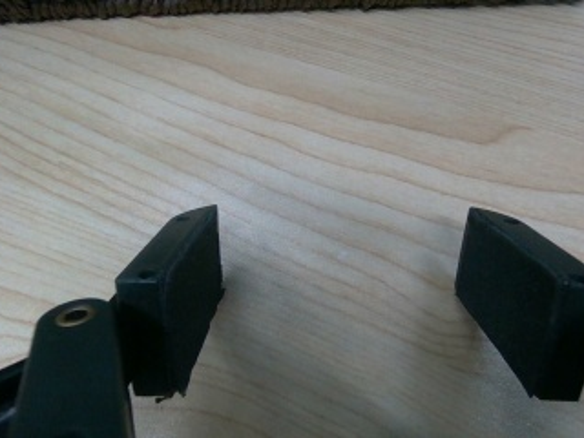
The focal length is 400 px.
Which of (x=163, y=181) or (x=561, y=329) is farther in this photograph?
(x=163, y=181)

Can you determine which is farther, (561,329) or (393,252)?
(393,252)

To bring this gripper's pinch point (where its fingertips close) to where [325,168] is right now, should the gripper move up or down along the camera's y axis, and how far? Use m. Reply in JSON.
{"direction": "up", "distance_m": 0.028}

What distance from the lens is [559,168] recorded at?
16.4 cm

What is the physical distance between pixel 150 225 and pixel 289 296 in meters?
0.065

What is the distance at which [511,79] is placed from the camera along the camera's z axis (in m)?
0.186

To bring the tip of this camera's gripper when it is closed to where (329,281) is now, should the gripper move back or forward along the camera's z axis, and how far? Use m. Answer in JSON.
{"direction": "forward", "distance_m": 0.037}

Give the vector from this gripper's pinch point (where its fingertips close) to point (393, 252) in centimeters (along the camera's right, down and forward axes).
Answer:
(2.8, 0.7, 4.1)

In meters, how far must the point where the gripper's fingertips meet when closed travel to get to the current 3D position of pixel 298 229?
0.048

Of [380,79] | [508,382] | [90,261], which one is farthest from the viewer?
[380,79]

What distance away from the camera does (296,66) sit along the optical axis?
0.641ft

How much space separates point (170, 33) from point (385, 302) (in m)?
0.175

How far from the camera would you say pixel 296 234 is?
6.22 inches

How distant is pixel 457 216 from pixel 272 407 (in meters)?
0.100

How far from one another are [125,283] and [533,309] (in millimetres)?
77

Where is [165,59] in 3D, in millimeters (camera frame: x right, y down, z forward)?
(-64, -81, 202)

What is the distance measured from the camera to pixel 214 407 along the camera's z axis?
0.134 m

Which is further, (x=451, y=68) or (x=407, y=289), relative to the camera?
(x=451, y=68)

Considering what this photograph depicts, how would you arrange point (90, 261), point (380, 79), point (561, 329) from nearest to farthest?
point (561, 329), point (90, 261), point (380, 79)

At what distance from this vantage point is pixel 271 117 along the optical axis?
0.183m

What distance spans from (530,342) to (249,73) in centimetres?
16.7

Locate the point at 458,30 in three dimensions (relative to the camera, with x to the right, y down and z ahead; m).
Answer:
(0.086, -0.097, 0.201)

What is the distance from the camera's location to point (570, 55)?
0.190 meters

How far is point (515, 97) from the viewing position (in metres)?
0.181

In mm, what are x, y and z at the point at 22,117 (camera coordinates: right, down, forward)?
(-129, -48, 191)

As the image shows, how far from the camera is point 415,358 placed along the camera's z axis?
0.136 metres

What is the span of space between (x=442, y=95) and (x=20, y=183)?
0.194m
